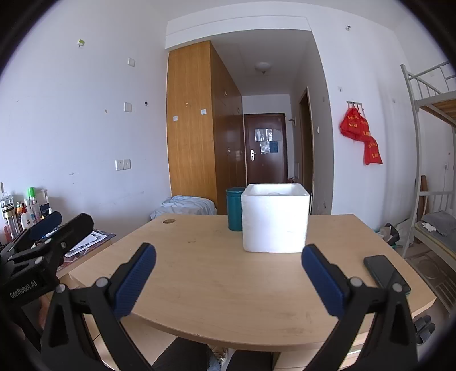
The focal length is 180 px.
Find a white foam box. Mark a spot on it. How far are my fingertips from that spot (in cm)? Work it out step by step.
Where the fingertips would meet: at (230, 242), depth ~ 12.9 cm
White foam box: at (275, 218), depth ~ 41.9 cm
Forward = object depth - fingertip depth = 41.9 - 12.9 = 29.0 cm
Right of the fingertips ~ 11.5 cm
Down from the fingertips ~ 2.3 cm
Straight-line distance = sqrt(forward**2 + right**2 + down**2) = sqrt(29.0**2 + 11.5**2 + 2.3**2) = 31.3 cm
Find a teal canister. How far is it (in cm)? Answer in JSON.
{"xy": [234, 208], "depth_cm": 59.4}
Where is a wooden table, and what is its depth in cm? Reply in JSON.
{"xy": [228, 285], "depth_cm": 33.1}
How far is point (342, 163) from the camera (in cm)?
145.8
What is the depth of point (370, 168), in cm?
138.0
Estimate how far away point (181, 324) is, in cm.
22.6
